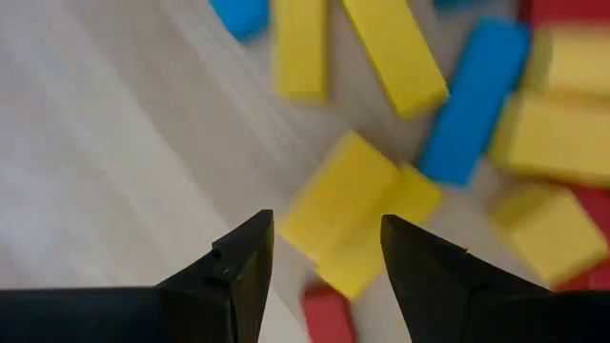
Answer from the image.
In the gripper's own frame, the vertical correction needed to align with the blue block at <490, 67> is 0.054 metres up.
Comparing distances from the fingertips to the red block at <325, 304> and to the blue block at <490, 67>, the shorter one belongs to the red block.
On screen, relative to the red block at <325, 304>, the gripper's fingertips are higher.
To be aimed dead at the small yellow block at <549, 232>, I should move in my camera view down.
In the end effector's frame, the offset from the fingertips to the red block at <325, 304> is 0.001 metres left, 0.067 metres down and 0.036 metres forward.
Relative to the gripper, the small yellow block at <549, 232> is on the right.
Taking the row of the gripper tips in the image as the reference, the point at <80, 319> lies below it.
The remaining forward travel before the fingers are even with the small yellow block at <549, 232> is 0.018 metres.
